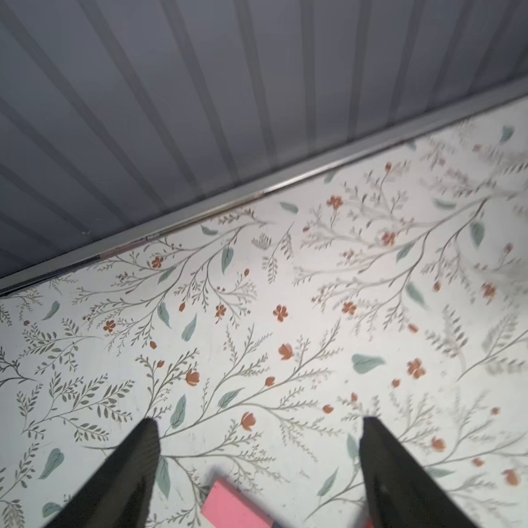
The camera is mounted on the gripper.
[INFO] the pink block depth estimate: 10 inches.
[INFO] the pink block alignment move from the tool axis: Left 1 inch, then down 9 inches.
